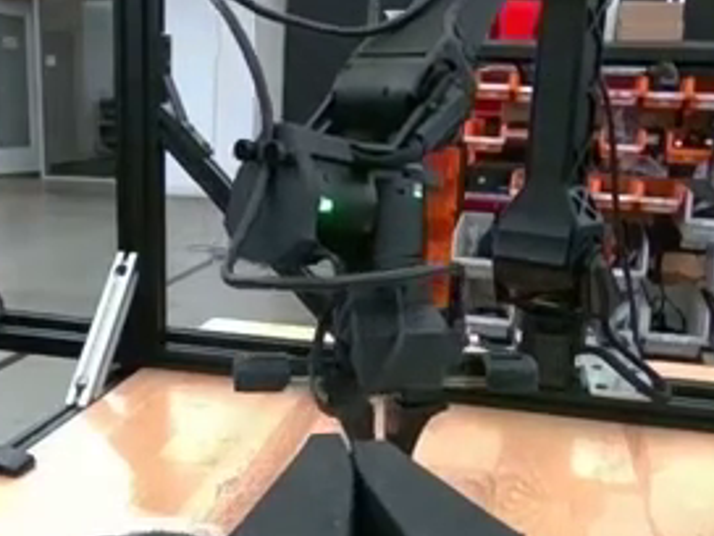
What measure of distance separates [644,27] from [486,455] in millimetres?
1899

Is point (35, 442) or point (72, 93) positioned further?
point (72, 93)

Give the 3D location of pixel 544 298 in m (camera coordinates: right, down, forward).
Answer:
(0.150, 0.026, 0.712)

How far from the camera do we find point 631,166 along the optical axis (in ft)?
7.406

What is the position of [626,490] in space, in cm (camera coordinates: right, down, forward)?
(17.7, 14.9, 57.6)

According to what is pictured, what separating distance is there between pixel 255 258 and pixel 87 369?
294 mm

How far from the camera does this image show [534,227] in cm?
68.6

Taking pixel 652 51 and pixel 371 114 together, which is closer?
pixel 371 114

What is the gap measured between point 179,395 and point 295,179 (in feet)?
1.058

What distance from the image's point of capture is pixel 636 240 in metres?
2.249

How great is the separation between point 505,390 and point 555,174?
0.581ft

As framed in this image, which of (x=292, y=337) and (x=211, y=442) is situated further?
(x=292, y=337)

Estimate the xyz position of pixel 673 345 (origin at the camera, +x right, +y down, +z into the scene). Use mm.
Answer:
(793, 201, 2235)

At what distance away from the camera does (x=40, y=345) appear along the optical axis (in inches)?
31.11

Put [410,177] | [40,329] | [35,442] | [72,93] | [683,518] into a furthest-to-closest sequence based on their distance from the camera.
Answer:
[72,93] > [40,329] > [35,442] > [683,518] > [410,177]

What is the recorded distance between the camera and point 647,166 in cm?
225.2

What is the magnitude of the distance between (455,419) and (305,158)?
315 millimetres

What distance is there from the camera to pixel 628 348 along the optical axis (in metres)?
0.723

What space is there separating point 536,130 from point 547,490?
0.277 m

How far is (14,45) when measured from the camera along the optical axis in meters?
4.804

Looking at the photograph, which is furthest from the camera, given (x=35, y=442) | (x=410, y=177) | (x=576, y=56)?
(x=576, y=56)

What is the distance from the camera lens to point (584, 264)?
2.260 feet

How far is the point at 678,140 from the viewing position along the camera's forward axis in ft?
7.248
